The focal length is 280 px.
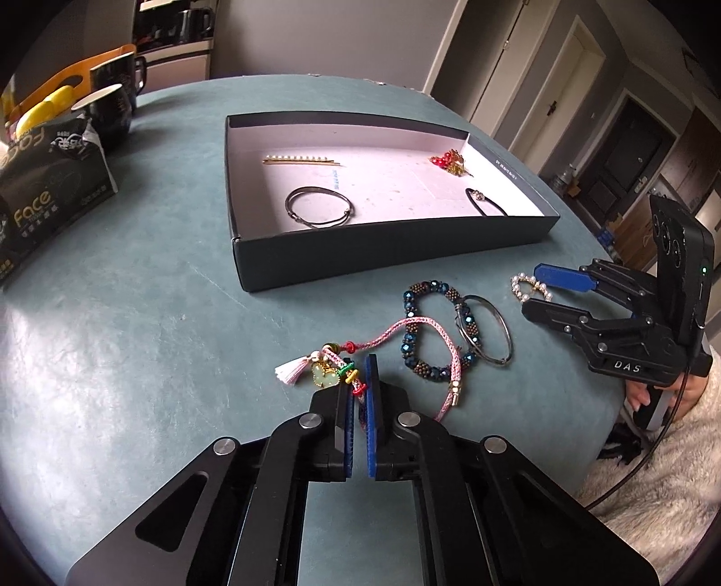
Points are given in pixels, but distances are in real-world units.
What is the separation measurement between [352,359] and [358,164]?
18.8cm

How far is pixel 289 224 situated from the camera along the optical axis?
0.176m

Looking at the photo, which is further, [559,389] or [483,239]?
[483,239]

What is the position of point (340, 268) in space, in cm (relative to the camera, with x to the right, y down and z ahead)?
(-1.1, -1.7, 15.7)

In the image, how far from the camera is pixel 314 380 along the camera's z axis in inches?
4.87

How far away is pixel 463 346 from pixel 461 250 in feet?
0.261

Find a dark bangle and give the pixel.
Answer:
(318, 207)

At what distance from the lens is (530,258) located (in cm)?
23.3

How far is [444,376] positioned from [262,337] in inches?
3.76

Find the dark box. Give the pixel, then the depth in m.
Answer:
(388, 259), 0.168 m

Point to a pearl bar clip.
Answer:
(299, 159)

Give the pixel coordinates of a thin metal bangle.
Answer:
(498, 316)

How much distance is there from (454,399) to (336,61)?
1.619 metres

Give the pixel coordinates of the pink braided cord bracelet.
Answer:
(444, 332)

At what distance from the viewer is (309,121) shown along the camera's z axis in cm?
22.4

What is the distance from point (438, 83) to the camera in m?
1.728

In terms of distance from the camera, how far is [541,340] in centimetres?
17.6

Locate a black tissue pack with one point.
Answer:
(40, 189)

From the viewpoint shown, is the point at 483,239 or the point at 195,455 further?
the point at 483,239

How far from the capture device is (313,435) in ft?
0.246

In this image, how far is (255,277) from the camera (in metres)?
0.133

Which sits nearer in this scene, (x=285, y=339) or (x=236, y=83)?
(x=285, y=339)

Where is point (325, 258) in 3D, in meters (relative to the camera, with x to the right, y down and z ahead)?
(-0.018, -0.021, 0.142)
